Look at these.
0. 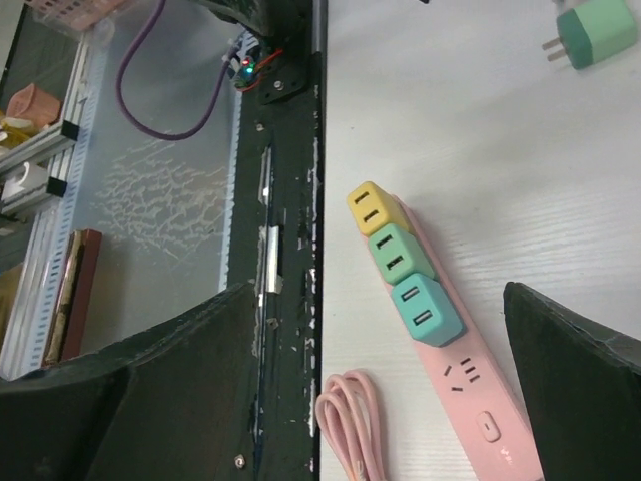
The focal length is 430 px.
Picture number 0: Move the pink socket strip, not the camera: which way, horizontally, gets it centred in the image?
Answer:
left
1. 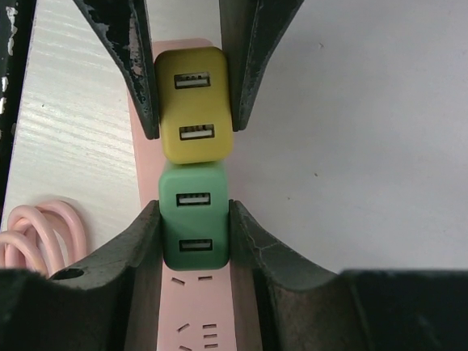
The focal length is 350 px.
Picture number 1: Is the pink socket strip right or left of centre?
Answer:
left
